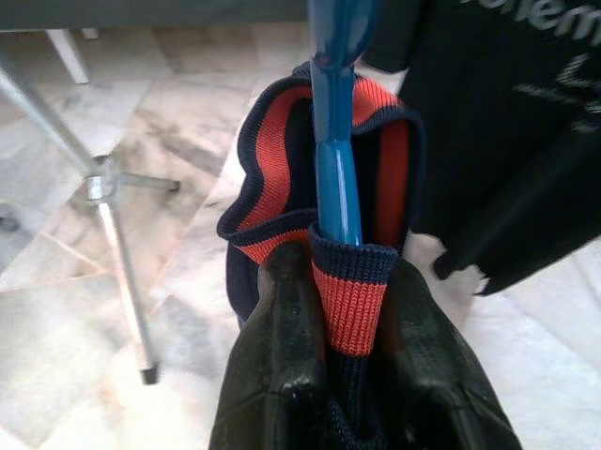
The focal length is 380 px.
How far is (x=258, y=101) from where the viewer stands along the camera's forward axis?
101 millimetres

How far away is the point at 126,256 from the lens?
0.63 metres

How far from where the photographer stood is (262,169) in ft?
0.34

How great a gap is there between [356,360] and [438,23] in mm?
496

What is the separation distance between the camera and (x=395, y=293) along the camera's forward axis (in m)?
0.07

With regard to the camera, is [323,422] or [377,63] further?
[377,63]

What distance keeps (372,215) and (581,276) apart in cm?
103.3

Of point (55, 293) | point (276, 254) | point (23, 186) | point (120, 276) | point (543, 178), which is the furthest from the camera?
point (23, 186)

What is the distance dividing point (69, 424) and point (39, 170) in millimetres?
631

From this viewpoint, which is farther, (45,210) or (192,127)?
(192,127)

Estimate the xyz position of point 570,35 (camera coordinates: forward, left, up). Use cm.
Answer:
(37.1, -26.3, 19.2)

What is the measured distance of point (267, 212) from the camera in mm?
104

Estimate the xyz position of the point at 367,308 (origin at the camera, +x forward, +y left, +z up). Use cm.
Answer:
(6.4, -1.1, -1.4)

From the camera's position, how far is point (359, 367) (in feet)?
0.21

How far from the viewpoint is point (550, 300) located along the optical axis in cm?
85.7

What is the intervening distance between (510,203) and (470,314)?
386 mm

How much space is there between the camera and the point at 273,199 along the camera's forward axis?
0.10 m

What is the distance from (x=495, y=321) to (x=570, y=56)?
0.60 meters

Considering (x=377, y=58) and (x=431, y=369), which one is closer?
(x=431, y=369)

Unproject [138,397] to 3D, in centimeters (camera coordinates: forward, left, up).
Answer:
(69.1, 30.2, -31.0)

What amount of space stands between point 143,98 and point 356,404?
1.25 m

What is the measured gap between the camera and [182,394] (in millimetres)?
699

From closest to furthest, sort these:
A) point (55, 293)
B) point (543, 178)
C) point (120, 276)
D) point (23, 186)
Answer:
point (543, 178)
point (120, 276)
point (55, 293)
point (23, 186)
